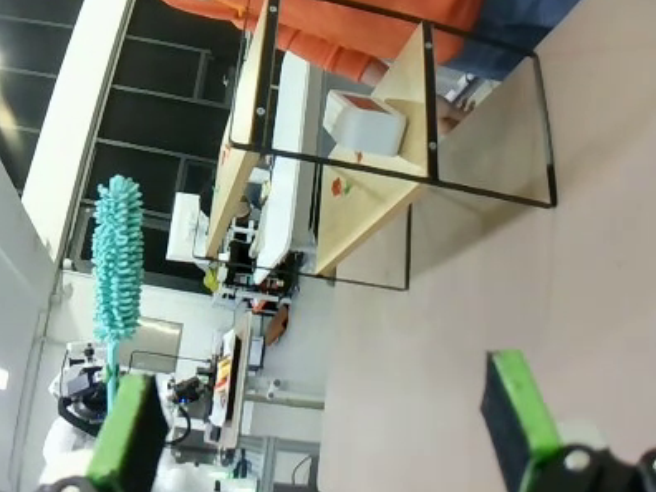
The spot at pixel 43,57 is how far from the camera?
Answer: 4.293m.
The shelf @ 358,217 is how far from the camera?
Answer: 0.762m.
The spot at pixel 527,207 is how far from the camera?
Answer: 0.699m.
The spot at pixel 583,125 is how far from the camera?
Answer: 0.600m.
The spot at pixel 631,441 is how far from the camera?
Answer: 0.441m.
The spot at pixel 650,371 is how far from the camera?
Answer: 0.440m.
